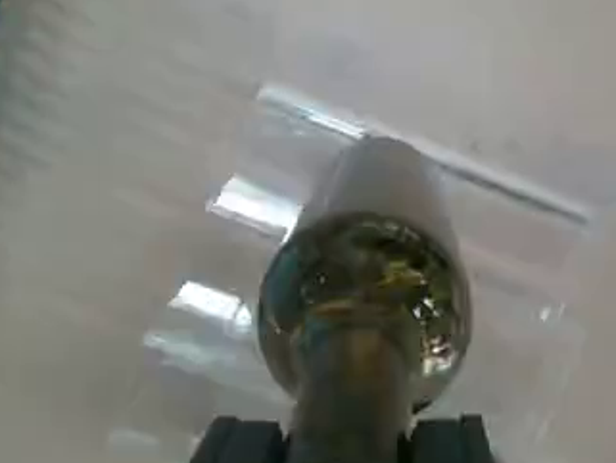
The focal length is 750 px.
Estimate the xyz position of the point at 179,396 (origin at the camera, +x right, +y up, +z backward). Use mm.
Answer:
(-104, -136, -631)

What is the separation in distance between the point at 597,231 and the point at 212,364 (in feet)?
1.112

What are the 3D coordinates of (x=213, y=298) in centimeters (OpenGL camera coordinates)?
(-7.5, -5.4, -61.7)

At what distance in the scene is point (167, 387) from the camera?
630mm

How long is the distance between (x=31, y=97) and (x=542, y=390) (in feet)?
1.569

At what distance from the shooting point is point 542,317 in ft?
2.007

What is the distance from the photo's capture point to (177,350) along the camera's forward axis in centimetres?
62.5

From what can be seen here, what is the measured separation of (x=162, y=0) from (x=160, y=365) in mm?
290

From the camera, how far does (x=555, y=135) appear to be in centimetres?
58.8

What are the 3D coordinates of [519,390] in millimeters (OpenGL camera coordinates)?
(181, -137, -622)

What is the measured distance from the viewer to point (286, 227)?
1.987 ft

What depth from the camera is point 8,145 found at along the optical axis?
1.980ft

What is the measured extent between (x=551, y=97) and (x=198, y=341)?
350 millimetres

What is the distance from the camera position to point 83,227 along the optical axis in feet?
2.007

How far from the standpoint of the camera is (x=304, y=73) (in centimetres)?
58.7

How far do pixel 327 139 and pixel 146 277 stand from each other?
183mm

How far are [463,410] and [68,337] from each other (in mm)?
331

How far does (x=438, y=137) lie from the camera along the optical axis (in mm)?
591
